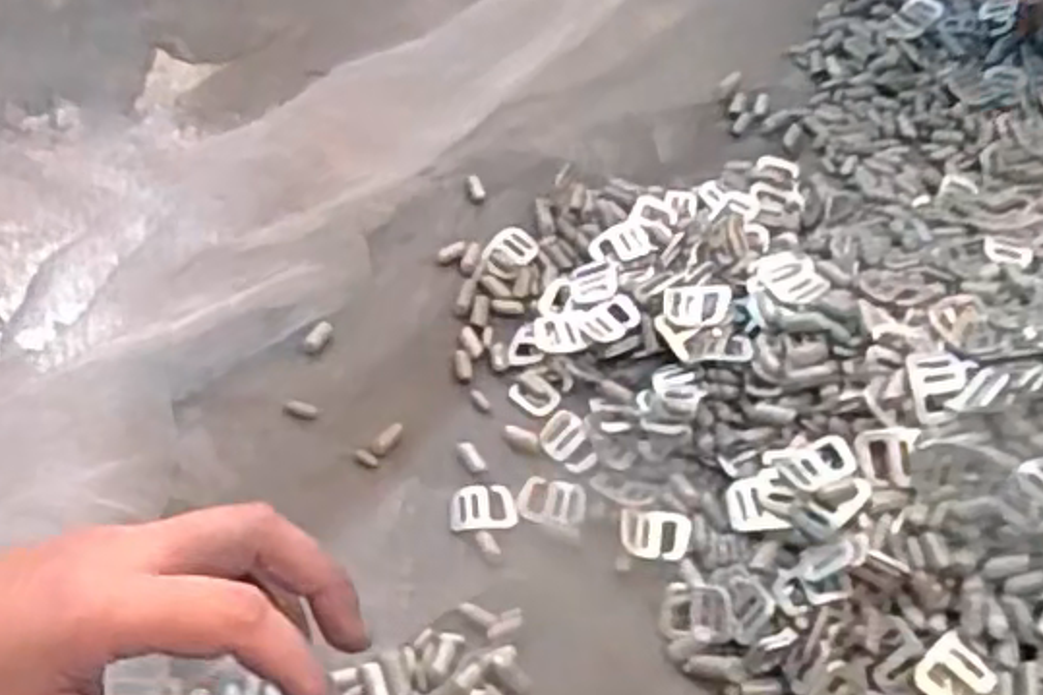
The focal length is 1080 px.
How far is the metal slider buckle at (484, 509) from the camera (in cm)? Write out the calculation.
Endpoints: (449, 510), (517, 505)
Real size ≈ 3.4 cm
Apparent size = sqrt((517 - 449)^2 + (510 - 505)^2) = 68 px
Depth = focal length * real size / apparent size = 1080 * 3.4 / 68 = 54.0 cm
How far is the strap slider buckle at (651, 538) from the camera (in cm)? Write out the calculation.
Endpoints: (619, 535), (691, 535)
Real size ≈ 3.5 cm
Apparent size = 691 - 619 = 72 px
Depth = focal length * real size / apparent size = 1080 * 3.5 / 72 = 52.5 cm
